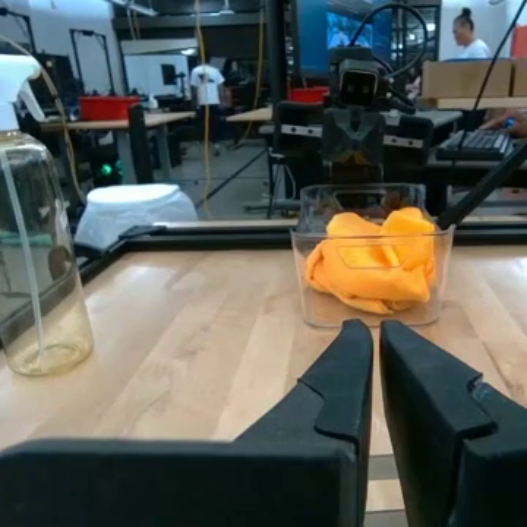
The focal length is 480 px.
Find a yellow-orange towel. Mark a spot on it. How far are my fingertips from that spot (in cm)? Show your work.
Where the fingertips would meet: pixel (375, 351), depth ≈ 11.0 cm
Yellow-orange towel: pixel (375, 271), depth ≈ 51.5 cm
Forward = object depth − fingertip depth = 51.5 − 11.0 = 40.5 cm
Right of the fingertips ≈ 3.7 cm
Down from the fingertips ≈ -1.6 cm
Straight-line distance = √(forward² + right² + down²) = √(40.5² + 3.7² + (-1.6)²) = 40.7 cm
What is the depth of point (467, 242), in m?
0.771
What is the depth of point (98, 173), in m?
5.186
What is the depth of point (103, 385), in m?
0.422
